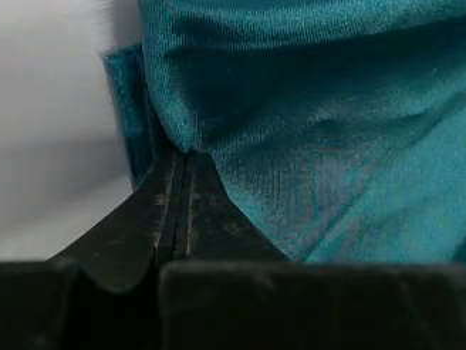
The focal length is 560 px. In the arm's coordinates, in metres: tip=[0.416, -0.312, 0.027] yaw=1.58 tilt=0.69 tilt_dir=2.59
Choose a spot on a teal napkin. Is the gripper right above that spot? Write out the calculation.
Teal napkin: pixel (389, 104)
Going straight down, the gripper lands at: (171, 144)
Error right in the picture ≈ 0.077 m
Error up in the picture ≈ 0.002 m
Picture right, in the arm's axes = (cos(yaw), sin(yaw)) = (cos(1.58), sin(1.58)) = (-0.009, 1.000)
Picture up, in the arm's axes = (-sin(yaw), cos(yaw)) = (-1.000, -0.009)
Move = error right * picture right + error up * picture up = 0.077 * (-0.009, 1.000) + 0.002 * (-1.000, -0.009) = (-0.003, 0.077) m
Target = tip + move = (0.416, -0.312) + (-0.003, 0.077) = (0.413, -0.235) m
Distance to move = sqrt((-0.003)^2 + 0.077^2) = 0.077 m
Lined up (within 0.02 m)? 0.077 >= 0.02, so no
